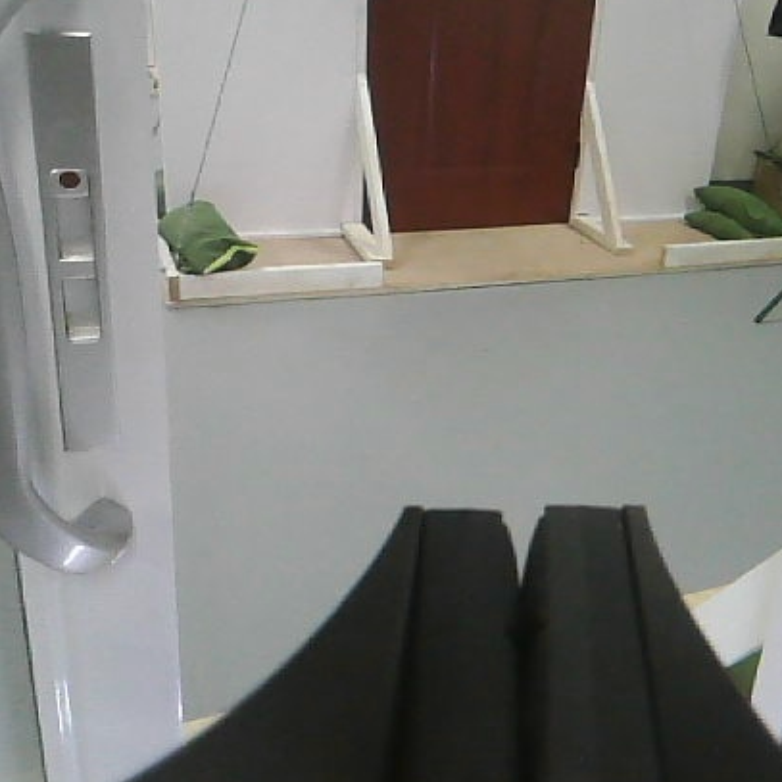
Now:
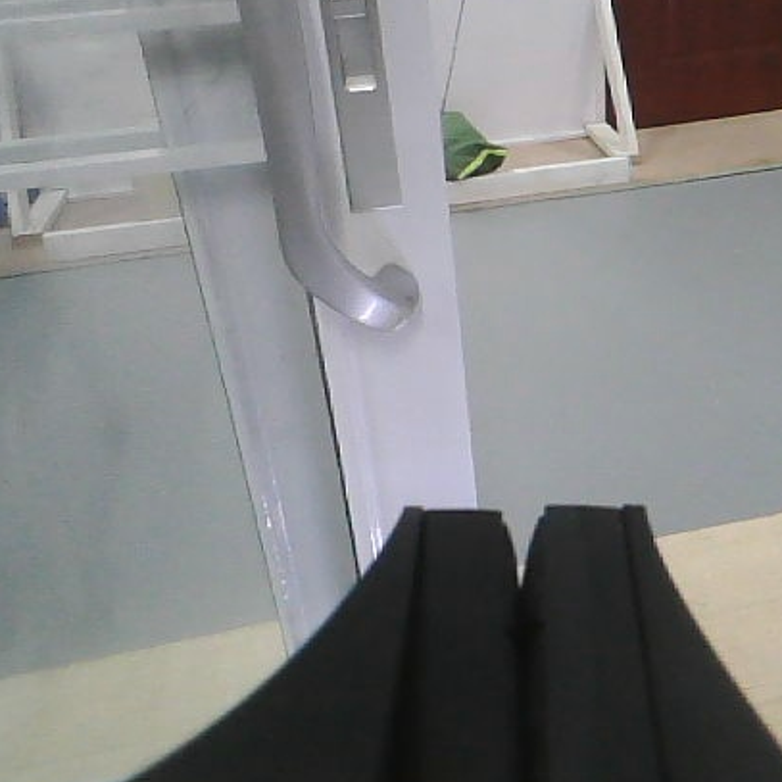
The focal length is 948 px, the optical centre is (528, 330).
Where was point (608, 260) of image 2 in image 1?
[355, 368]
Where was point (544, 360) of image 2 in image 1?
[283, 474]
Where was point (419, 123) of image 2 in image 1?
[142, 373]
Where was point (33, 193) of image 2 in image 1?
out of view
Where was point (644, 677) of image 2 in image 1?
on the gripper
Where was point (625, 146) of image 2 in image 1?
[380, 251]
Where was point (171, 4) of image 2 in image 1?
out of view
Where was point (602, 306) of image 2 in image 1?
[346, 417]
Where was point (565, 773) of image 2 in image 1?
on the gripper
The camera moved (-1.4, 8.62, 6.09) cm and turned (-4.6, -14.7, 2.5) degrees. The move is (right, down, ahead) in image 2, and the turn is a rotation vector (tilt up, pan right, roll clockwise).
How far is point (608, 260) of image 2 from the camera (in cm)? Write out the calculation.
In image 1: (355, 368)
Lens distortion: small
Without the rotation = (355, 368) rotated by (4.6, 14.7, -2.5) degrees = (600, 294)
Disparity in y = 294 - 260 = 34 px
Pixels from centre = 294 - 330 = -36 px
Depth = (focal length * move down - pixels from centre * move ahead) / disparity = (948 * 8.62 - (-36) * 6.09) / 34 = (8171.76 - (-219.24)) / 34 = 8391 / 34 = 246.8 cm
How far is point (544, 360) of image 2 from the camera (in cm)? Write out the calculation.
In image 1: (283, 474)
Lens distortion: small
Without the rotation = (283, 474) rotated by (4.6, 14.7, -2.5) degrees = (537, 398)
Disparity in y = 398 - 360 = 38 px
Pixels from centre = 398 - 330 = 68 px
Depth = (focal length * move down - pixels from centre * move ahead) / disparity = (948 * 8.62 - 68 * 6.09) / 38 = (8171.76 - 414.12) / 38 = 7757.64 / 38 = 204.1 cm
